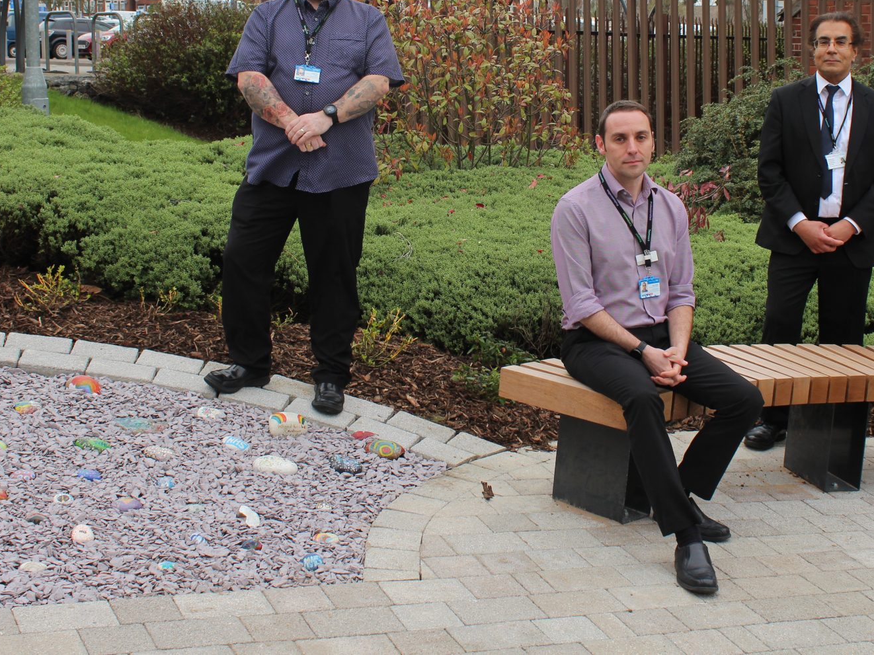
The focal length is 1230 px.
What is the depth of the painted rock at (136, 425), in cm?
473.0
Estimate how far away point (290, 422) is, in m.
4.93
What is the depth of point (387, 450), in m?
4.82
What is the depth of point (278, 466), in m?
4.50
